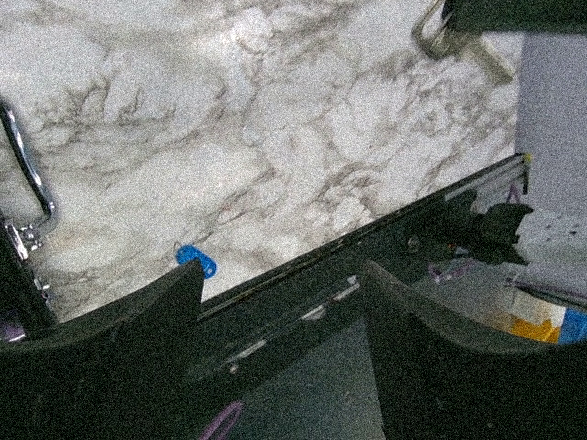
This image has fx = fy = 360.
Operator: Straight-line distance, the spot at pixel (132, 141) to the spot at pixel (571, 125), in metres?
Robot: About 0.772 metres
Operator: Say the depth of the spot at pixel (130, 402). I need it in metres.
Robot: About 0.086 metres
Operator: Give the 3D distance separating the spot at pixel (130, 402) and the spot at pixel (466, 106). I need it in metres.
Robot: About 0.645 metres
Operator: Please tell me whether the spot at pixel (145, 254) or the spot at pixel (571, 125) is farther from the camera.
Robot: The spot at pixel (571, 125)
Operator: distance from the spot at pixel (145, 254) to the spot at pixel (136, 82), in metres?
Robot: About 0.153 metres
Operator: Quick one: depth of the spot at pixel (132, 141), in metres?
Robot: About 0.309 metres
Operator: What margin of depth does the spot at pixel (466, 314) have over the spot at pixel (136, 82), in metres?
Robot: About 0.462 metres
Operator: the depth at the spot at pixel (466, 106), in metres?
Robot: About 0.591 metres
